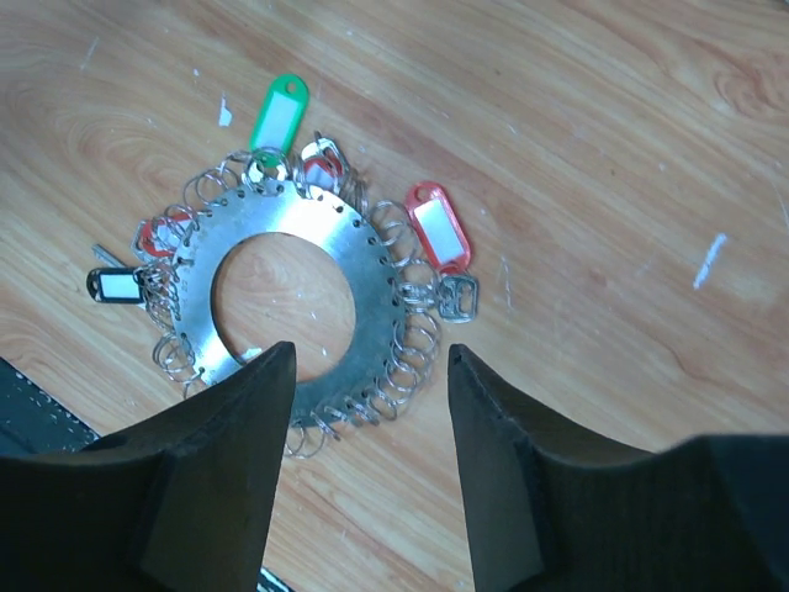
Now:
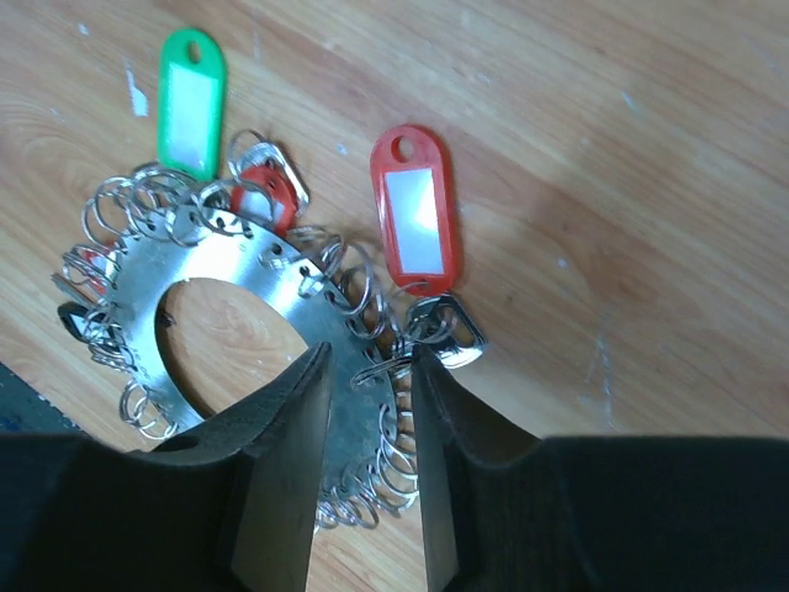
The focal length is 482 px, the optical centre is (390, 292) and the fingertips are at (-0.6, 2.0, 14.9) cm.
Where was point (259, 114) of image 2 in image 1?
[312, 128]
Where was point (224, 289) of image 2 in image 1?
[260, 244]
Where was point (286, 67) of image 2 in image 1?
[337, 102]
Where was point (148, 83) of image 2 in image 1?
[236, 106]
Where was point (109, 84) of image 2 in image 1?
[204, 105]
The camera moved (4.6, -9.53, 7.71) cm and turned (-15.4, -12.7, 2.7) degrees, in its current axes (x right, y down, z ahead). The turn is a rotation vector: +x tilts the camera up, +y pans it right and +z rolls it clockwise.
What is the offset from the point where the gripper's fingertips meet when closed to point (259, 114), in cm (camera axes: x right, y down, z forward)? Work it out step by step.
In image 1: (312, 128)
Lens distortion: small
Without the rotation = (312, 128) rotated by (15.4, 12.7, -2.7) degrees = (405, -30)
Parallax in x = 405 - 259 = 146 px
Pixels from centre = 405 - 390 = 15 px
Depth = (focal length * move right - pixels from centre * move ahead) / parallax = (482 * 4.6 - 15 * 7.71) / 146 = (2217.2 - 115.65) / 146 = 2101.55 / 146 = 14.4 cm
Right of the camera = (x - centre x) * depth / focal length = (259 - 390) * 14.4 / 482 = -3.9 cm
Down from the camera = (y - centre y) * depth / focal length = (114 - 292) * 14.4 / 482 = -5.3 cm
From the fingertips = (right, down, depth) - fingertips = (-3.9, -5.3, 14.4) - (-0.6, 2.0, 14.9) = (-3.3, -7.3, -0.5) cm
Between the fingers? no
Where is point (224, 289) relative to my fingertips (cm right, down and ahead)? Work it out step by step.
In image 1: (260, 244)
Lens distortion: small
Without the rotation = (260, 244) rotated by (15.4, 12.7, -2.7) degrees = (361, 114)
Parallax in y = 114 - 289 = -175 px
Pixels from centre = 114 - 292 = -178 px
Depth = (focal length * move down - pixels from centre * move ahead) / parallax = (482 * (-9.53) - (-178) * 7.71) / (-175) = (-4593.46 - (-1372.38)) / (-175) = -3221.08 / (-175) = 18.4 cm
Right of the camera = (x - centre x) * depth / focal length = (224 - 390) * 18.4 / 482 = -6.3 cm
Down from the camera = (y - centre y) * depth / focal length = (289 - 292) * 18.4 / 482 = -0.1 cm
From the fingertips = (right, down, depth) - fingertips = (-6.3, -0.1, 18.4) - (-0.6, 2.0, 14.9) = (-5.7, -2.1, 3.5) cm
Between the fingers? no
